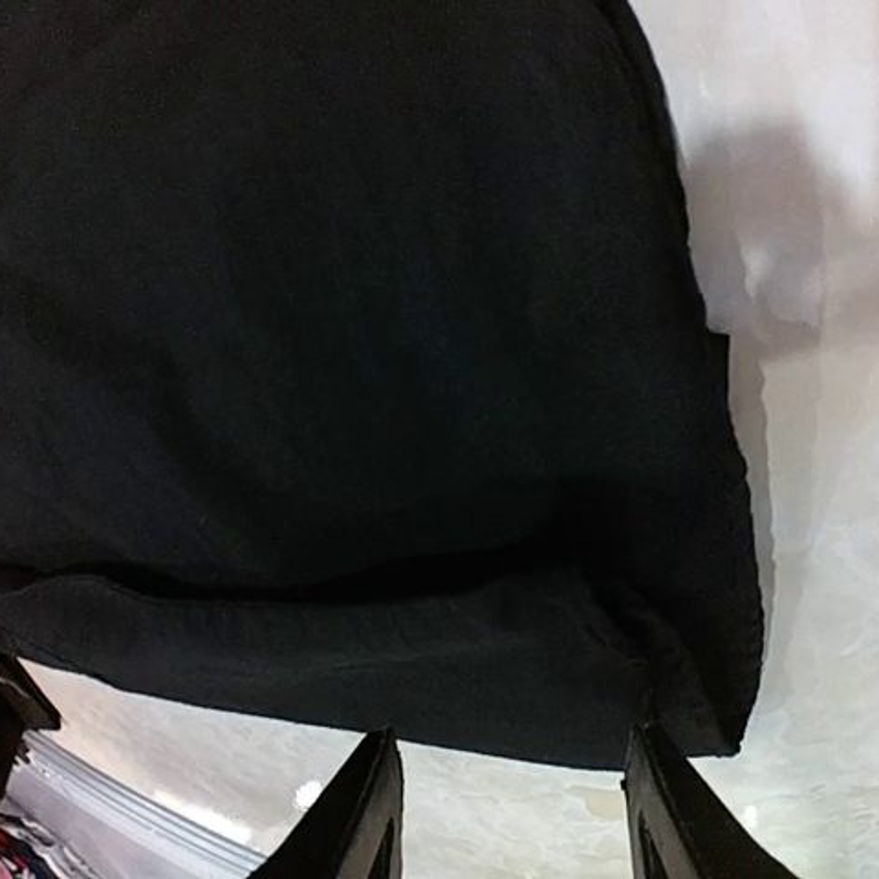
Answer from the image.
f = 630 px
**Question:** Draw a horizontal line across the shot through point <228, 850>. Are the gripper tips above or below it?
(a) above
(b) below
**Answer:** (a)

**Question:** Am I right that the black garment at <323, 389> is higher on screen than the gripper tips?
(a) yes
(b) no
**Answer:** (a)

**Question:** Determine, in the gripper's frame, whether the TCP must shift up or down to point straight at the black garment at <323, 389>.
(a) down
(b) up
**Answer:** (b)

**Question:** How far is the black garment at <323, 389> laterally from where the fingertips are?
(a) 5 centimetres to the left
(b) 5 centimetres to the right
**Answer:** (a)

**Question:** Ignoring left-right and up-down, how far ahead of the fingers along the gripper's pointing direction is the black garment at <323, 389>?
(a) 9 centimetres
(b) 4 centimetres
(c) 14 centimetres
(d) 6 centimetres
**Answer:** (a)

